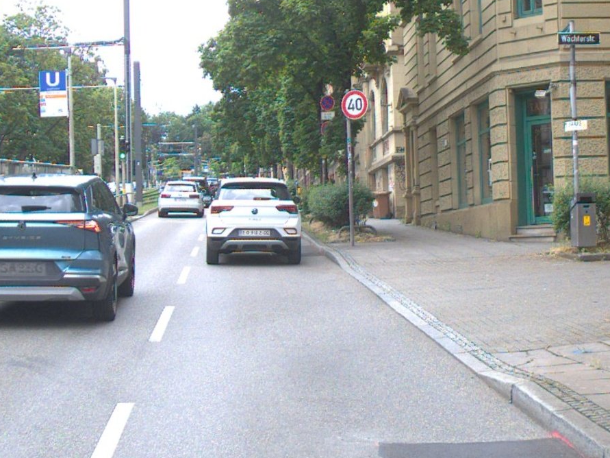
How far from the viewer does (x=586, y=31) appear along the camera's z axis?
2274cm

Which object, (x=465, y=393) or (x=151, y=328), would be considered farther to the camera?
(x=151, y=328)

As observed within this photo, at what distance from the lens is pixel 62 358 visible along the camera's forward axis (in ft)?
32.1

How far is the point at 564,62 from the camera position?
22644 mm

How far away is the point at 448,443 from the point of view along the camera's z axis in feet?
22.1

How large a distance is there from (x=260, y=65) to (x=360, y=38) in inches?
116

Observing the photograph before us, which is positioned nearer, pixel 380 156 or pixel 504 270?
pixel 504 270

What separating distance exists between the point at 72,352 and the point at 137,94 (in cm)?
4720

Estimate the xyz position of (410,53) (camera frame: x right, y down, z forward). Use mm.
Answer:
(3351, -5275, 34792)

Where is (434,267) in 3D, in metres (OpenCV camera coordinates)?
(2.17, 0.60, 18.54)

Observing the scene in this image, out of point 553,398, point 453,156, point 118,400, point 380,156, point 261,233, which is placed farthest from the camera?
point 380,156

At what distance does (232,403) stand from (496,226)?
1667cm

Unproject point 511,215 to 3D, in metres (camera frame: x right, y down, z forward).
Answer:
(4.40, -0.27, 23.47)

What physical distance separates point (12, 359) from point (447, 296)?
6325mm

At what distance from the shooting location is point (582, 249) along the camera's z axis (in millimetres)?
18542

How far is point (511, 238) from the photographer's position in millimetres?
23438

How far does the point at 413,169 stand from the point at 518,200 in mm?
11611

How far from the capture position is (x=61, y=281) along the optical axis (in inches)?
432

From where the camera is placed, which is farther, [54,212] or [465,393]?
[54,212]

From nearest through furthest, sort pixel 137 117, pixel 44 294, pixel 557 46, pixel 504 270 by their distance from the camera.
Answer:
pixel 44 294 → pixel 504 270 → pixel 557 46 → pixel 137 117

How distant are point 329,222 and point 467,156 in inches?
158

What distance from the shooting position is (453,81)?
2845 centimetres

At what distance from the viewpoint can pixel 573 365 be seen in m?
8.62
